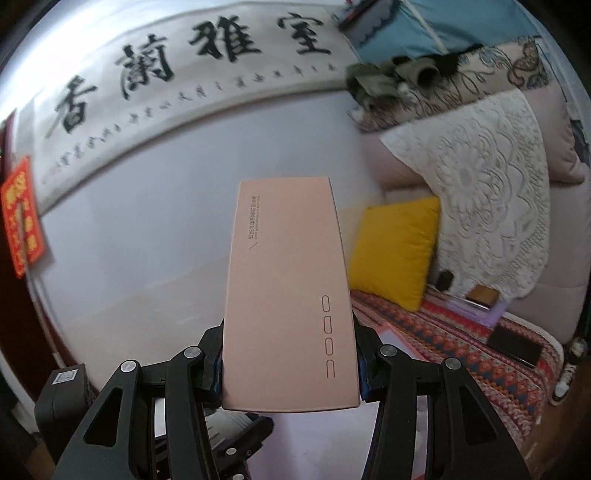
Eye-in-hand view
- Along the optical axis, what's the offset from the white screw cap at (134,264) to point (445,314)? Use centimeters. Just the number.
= white screw cap not visible
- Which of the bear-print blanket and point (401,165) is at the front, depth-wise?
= not visible
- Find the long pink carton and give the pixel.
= (292,295)
